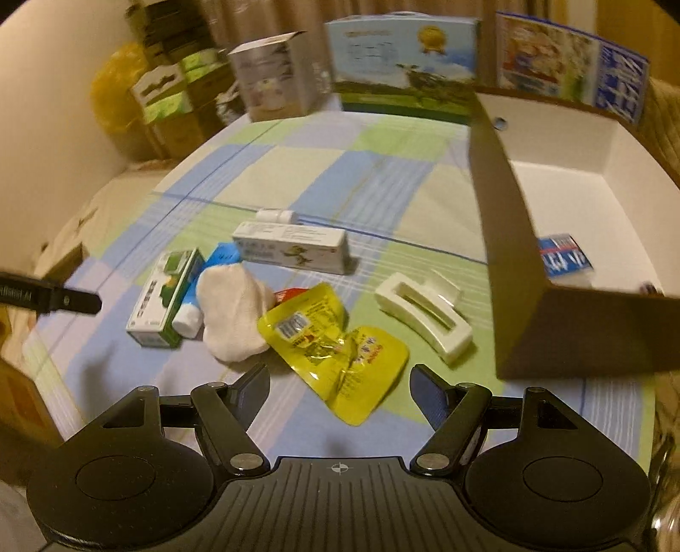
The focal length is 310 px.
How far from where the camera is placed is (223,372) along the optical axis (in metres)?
0.26

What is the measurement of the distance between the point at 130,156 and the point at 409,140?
5.340 ft

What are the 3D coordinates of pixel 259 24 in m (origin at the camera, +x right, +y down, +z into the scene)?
(-0.426, -1.447, 1.214)

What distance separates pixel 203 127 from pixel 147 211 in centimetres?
81.2

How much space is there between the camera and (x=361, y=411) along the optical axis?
220mm

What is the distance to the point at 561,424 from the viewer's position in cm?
6.6

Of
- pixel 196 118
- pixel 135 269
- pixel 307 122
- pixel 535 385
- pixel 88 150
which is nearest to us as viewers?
pixel 535 385

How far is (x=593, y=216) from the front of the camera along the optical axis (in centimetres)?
30.3

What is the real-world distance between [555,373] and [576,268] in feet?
0.33

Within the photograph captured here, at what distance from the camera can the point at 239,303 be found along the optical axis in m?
0.24

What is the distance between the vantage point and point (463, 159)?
41.0 cm

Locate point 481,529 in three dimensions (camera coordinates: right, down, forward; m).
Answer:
(0.023, 0.038, 0.037)

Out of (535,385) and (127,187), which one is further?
(127,187)

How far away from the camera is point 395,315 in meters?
0.27

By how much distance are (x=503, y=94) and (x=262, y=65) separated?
17.73 inches

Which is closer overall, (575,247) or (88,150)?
(575,247)

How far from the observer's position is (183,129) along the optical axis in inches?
42.04

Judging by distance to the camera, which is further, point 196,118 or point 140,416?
point 196,118

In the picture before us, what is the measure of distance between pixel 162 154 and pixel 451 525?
163.3 centimetres

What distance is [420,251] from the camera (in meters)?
0.32

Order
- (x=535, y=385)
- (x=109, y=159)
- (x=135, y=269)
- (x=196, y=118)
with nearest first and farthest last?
1. (x=535, y=385)
2. (x=135, y=269)
3. (x=196, y=118)
4. (x=109, y=159)

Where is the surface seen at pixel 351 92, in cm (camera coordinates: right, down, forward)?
(2.4, -39.1, 53.1)

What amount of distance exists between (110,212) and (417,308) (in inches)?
55.68
